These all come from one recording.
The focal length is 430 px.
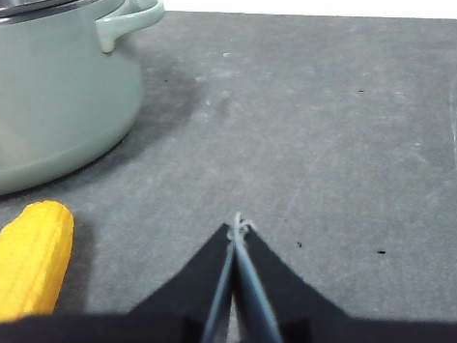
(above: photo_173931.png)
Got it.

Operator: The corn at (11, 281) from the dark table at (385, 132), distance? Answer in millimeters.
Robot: 322mm
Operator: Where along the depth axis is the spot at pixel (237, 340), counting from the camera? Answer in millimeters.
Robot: Depth: 235mm.
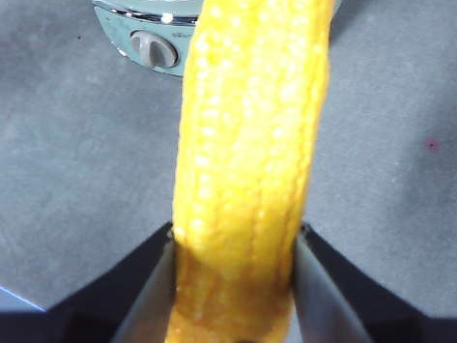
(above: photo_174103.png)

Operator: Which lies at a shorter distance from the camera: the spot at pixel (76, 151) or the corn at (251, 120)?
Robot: The corn at (251, 120) sits closer.
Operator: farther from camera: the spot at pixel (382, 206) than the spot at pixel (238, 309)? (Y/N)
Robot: Y
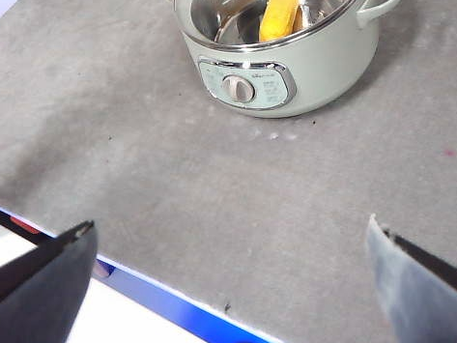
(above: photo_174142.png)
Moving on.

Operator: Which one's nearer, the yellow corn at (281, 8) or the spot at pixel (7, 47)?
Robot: The yellow corn at (281, 8) is in front.
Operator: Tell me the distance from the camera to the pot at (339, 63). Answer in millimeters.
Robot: 488mm, roughly.
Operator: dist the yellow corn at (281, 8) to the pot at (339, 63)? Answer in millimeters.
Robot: Just about 94mm.
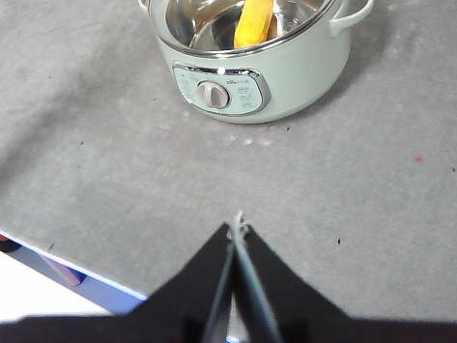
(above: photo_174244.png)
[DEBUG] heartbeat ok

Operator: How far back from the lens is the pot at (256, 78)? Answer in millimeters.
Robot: The camera is 474mm from the pot at (256, 78).
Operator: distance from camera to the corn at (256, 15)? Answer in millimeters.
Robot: It's about 504mm away.
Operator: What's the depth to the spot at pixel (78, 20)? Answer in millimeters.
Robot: I'd say 800mm.
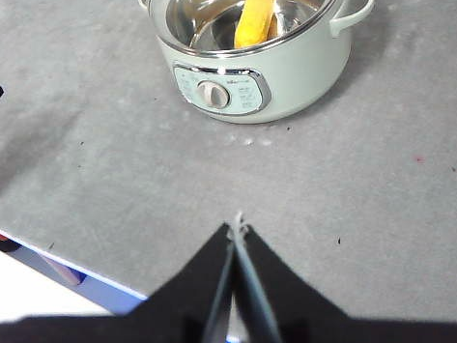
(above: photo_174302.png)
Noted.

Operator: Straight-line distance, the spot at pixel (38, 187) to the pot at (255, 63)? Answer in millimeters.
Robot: Estimated: 350mm.
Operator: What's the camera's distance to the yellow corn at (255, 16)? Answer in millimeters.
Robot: I'd say 502mm.
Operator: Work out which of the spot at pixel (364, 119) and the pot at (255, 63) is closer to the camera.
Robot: the pot at (255, 63)
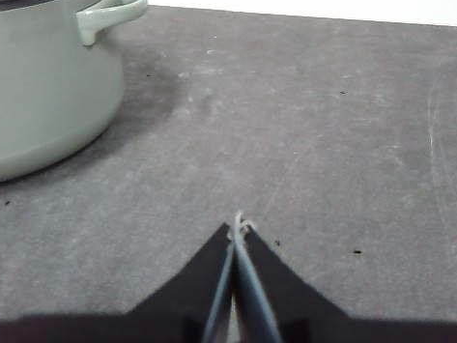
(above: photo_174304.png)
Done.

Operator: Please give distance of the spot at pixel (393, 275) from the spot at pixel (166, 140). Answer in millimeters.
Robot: 219mm or so.
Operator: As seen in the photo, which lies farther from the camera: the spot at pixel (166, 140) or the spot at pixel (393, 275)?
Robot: The spot at pixel (166, 140) is further away.
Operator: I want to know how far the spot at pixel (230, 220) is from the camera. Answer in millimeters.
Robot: Roughly 309mm from the viewpoint.
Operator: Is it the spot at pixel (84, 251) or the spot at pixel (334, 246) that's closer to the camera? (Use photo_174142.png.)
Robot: the spot at pixel (84, 251)
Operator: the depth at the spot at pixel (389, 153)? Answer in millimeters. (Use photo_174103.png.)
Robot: It's roughly 368mm from the lens.
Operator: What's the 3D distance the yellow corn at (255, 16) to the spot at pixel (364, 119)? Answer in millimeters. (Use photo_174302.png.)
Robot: It's about 182mm.
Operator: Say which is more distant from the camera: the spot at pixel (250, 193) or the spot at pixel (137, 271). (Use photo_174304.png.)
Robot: Looks like the spot at pixel (250, 193).
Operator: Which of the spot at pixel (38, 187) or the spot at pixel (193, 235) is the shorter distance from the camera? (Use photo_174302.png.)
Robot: The spot at pixel (193, 235) is nearer the lens.
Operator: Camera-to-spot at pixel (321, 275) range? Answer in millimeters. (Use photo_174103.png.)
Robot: About 101mm.
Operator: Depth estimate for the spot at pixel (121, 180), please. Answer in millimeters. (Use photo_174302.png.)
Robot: It's about 576mm away.
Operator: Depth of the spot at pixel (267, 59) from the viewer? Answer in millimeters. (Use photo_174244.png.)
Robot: About 457mm from the camera.
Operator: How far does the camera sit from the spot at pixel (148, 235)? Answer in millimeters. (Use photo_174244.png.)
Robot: I'd say 523mm.
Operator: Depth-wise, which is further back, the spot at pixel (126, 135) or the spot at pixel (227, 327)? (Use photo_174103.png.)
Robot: I think the spot at pixel (126, 135).
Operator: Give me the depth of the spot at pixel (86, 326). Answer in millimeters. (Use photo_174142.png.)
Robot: It's 515mm away.
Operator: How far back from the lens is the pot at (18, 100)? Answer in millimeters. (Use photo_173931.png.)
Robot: The depth is 284mm.
